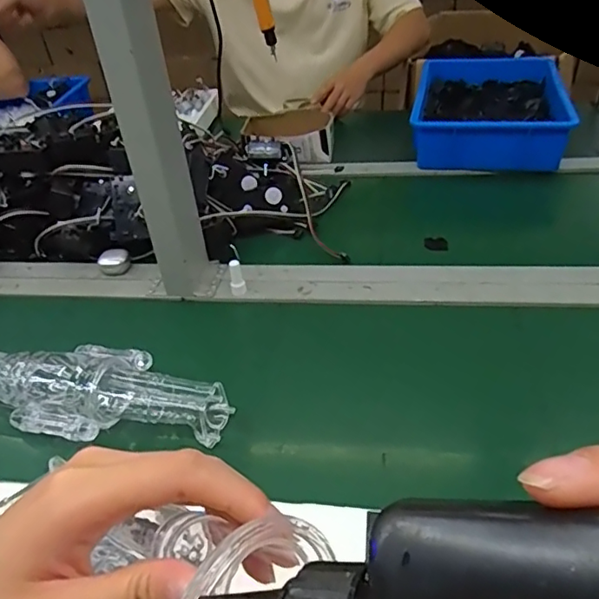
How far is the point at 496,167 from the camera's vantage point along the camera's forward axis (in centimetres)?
96.8

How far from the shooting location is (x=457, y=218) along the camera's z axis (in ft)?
3.31

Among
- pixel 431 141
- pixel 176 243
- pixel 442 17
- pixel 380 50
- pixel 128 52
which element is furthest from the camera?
pixel 442 17

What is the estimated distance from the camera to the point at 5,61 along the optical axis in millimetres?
1344

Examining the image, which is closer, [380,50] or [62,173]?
[62,173]

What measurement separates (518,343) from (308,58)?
3.464 ft

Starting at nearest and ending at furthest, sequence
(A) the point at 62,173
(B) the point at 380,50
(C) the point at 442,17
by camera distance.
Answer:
(A) the point at 62,173
(B) the point at 380,50
(C) the point at 442,17

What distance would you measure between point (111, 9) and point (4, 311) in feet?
1.62

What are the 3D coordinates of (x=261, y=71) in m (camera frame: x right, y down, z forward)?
(-0.104, -0.625, 1.511)

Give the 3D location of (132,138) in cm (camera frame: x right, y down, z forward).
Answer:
(-19.0, -18.3, 62.7)

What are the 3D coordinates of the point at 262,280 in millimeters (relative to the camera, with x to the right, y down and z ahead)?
(-52, -26, 774)

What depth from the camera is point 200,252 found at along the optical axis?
0.78 metres

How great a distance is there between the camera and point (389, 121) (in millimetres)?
1351

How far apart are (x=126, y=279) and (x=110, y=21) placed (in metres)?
0.38

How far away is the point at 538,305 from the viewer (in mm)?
682

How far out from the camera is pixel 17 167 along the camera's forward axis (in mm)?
858

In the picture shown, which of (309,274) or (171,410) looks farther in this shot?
(309,274)

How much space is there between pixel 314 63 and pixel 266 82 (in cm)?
15.1

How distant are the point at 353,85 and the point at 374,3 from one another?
0.30 meters

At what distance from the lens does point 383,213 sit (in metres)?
0.96

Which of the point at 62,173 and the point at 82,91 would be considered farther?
the point at 82,91

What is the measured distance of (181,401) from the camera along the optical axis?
1.874 ft

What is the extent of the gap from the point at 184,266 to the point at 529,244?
0.68m
